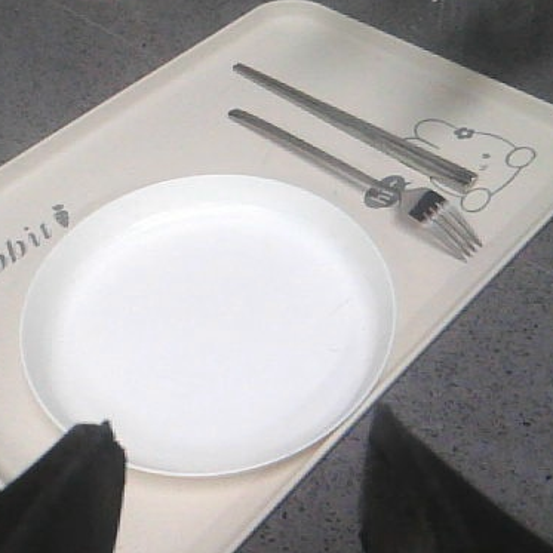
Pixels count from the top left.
Input: Let's figure out how wide the plate is. Give it in m. Number only.
Output: 0.181
Input: What's the depth of the fork at column 424, row 205 in this frame, in m? Number only.
Output: 0.397
